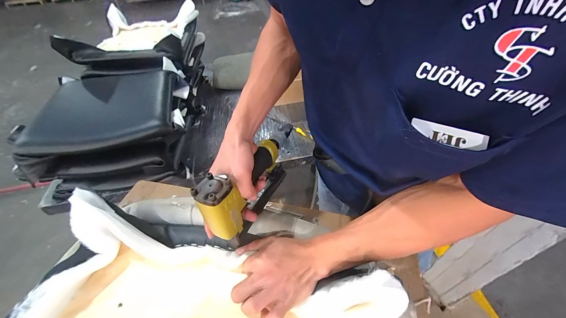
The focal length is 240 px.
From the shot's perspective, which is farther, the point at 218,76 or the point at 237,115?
the point at 218,76

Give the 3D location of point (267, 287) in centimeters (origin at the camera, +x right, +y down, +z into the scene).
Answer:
(-2.1, 17.4, 32.3)

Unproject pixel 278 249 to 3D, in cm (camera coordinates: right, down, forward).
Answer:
(-0.7, 13.2, 35.0)

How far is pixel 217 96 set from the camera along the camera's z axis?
138.5 cm

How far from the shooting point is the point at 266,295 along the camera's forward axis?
1.035ft

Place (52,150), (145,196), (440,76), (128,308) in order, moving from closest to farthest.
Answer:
(440,76)
(128,308)
(145,196)
(52,150)

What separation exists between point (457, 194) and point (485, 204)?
2.5 centimetres

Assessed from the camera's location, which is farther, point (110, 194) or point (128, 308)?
point (110, 194)

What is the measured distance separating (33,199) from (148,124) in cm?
171.4

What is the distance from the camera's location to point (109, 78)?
955 mm

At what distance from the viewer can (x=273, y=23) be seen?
0.386 meters

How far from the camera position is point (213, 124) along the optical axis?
122.5 centimetres

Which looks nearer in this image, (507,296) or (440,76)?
(440,76)

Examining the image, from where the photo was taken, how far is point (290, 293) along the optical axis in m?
0.327

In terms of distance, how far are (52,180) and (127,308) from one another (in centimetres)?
79.3

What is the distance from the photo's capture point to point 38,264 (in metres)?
1.187

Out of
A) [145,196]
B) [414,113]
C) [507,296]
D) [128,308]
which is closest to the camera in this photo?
[414,113]

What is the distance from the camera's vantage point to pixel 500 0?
0.426ft

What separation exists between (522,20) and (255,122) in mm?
305

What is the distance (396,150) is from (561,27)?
0.127 m

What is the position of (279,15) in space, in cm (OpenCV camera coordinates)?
(-0.6, -22.9, 38.1)

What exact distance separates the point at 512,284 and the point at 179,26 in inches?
85.94

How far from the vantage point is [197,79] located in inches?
53.41
